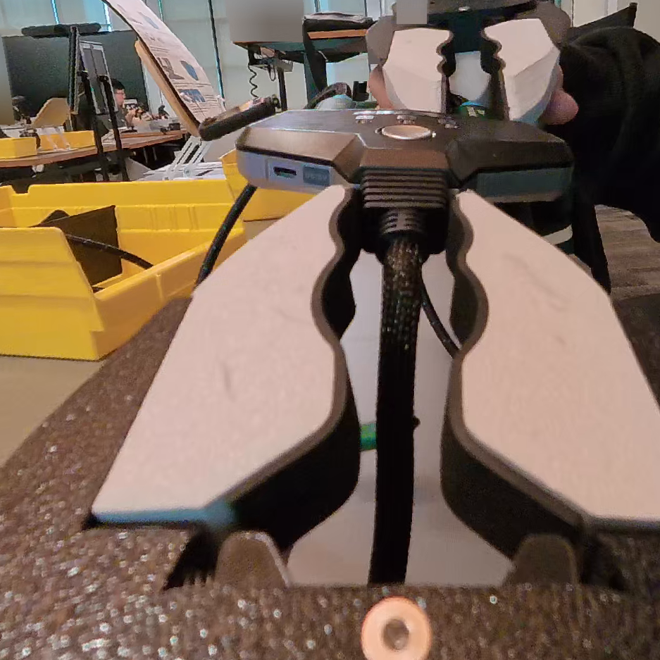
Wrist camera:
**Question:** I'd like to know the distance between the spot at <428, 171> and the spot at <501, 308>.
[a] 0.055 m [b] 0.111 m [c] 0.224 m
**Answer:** a

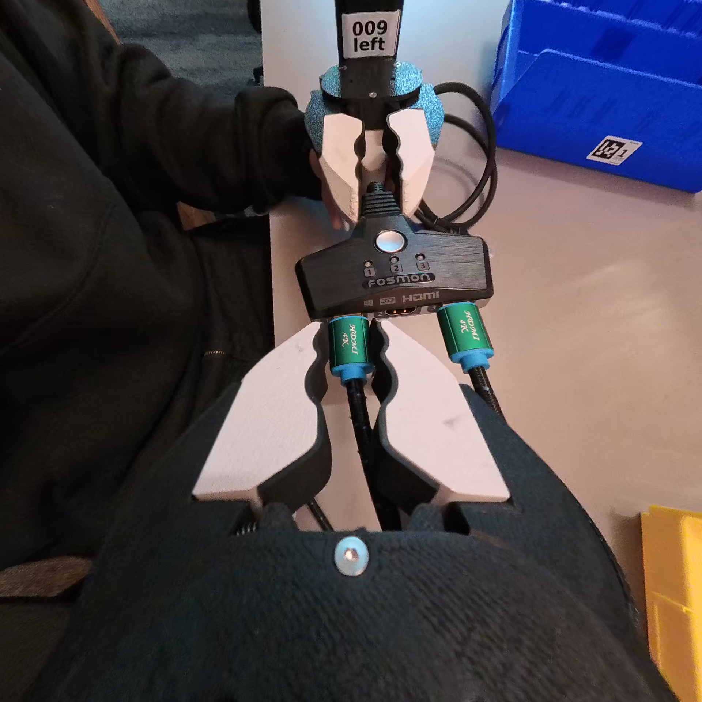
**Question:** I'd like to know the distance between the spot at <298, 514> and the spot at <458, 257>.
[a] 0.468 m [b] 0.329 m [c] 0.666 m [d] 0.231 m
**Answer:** d

